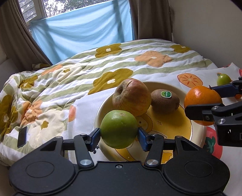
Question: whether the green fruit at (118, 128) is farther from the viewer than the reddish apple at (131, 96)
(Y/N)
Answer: N

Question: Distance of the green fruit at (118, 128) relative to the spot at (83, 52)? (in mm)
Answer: 1132 millimetres

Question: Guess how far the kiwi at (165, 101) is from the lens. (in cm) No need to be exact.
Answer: 19 centimetres

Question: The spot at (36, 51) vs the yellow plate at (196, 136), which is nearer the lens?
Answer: The yellow plate at (196, 136)

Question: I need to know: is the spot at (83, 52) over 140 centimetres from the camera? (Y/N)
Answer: N

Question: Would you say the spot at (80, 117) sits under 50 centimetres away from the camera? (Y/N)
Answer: Y

